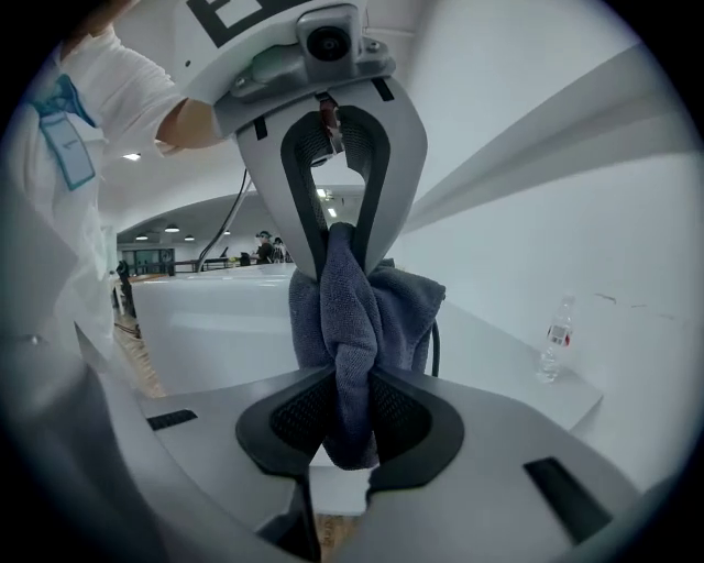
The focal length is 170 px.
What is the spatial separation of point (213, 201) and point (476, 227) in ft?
12.134

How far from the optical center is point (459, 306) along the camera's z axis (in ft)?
2.958

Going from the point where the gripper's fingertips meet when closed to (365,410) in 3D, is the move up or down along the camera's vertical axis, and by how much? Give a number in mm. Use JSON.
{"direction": "down", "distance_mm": 24}

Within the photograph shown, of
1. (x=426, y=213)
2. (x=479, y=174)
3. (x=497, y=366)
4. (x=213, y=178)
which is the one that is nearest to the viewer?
(x=497, y=366)

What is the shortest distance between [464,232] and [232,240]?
4.916 meters

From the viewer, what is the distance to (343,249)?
82 mm

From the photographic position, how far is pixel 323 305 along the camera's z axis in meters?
0.097

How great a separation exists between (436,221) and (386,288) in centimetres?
138.8

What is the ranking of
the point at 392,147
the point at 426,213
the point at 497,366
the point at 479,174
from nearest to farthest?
the point at 392,147 < the point at 497,366 < the point at 479,174 < the point at 426,213

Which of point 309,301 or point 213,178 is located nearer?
point 309,301

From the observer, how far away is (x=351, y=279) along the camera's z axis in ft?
0.264

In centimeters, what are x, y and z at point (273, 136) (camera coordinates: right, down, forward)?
(-3.9, -7.3, 6.1)

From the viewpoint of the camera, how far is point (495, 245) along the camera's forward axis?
614mm

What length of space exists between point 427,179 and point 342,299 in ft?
4.256

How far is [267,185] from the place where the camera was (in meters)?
0.071

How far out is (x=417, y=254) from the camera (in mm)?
1642

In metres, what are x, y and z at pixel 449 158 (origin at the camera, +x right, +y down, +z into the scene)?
(0.523, -0.676, 0.697)

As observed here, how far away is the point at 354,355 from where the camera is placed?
0.303 ft

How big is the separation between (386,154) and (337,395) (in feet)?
0.432

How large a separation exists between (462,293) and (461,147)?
77.9 cm

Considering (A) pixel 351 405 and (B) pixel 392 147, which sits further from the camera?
(A) pixel 351 405

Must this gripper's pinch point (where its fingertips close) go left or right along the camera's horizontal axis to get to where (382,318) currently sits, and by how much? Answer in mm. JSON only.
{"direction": "right", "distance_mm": 25}

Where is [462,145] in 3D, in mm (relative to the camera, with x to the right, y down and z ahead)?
(521, -655, 564)

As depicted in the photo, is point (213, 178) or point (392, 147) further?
point (213, 178)

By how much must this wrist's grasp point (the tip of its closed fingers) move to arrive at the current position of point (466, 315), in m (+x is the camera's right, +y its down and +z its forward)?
(0.609, 0.112, 0.660)

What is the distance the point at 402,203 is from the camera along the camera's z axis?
0.073 metres

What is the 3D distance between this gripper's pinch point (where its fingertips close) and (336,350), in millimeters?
17
